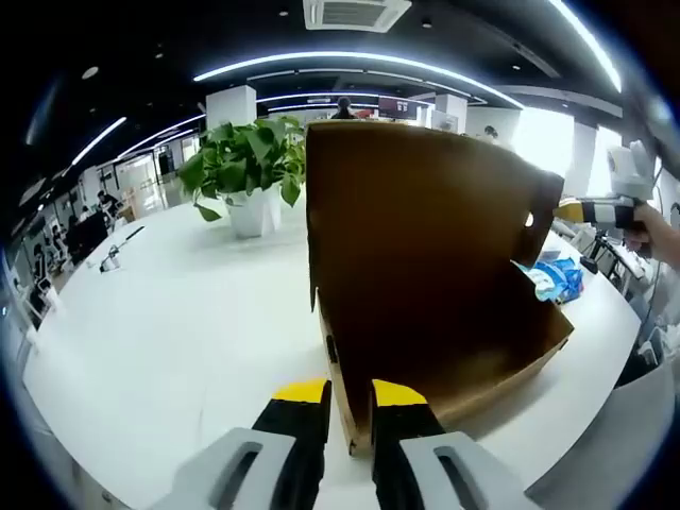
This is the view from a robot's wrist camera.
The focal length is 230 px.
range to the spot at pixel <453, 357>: 25.3 cm
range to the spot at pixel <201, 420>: 17.8 cm
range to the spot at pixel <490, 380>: 21.9 cm
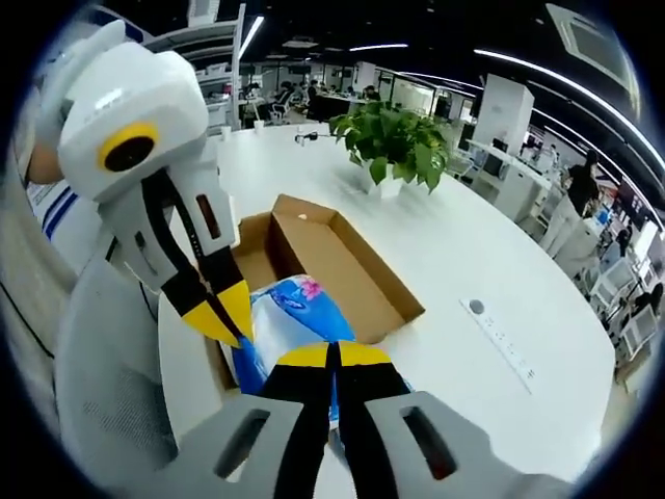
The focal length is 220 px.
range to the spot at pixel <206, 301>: 11.3 cm
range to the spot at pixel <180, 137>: 7.4 cm
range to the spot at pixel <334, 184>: 72.2 cm
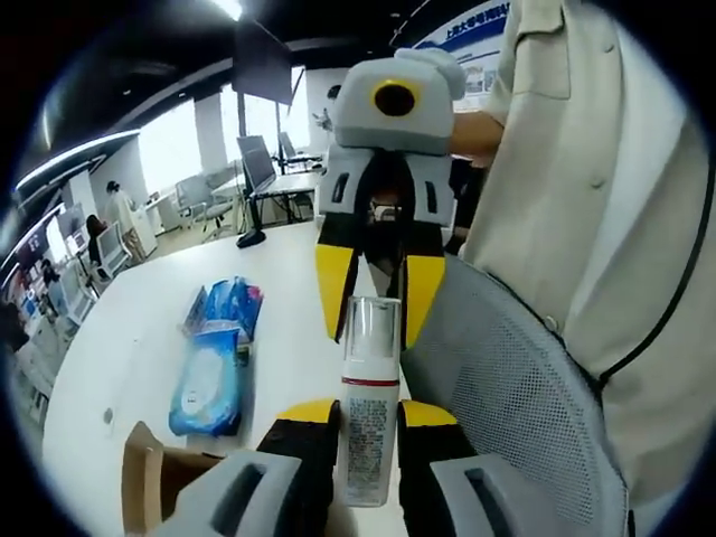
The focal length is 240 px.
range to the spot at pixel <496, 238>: 24.7 cm
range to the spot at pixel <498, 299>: 23.2 cm
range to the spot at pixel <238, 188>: 169.0 cm
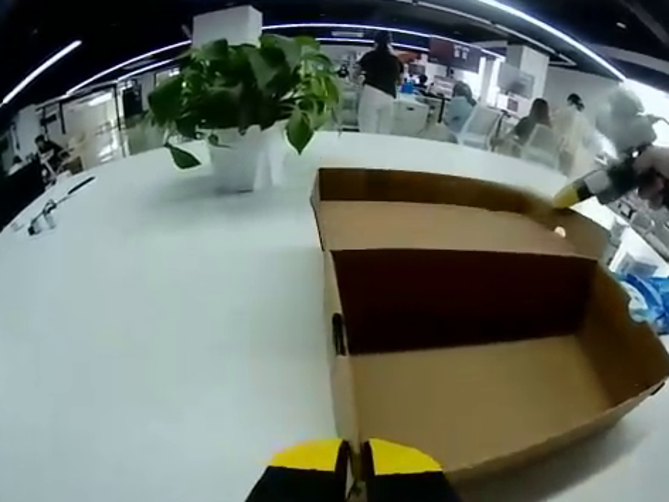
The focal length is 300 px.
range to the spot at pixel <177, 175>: 65.9 cm
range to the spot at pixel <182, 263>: 35.3 cm
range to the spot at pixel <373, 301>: 22.6 cm
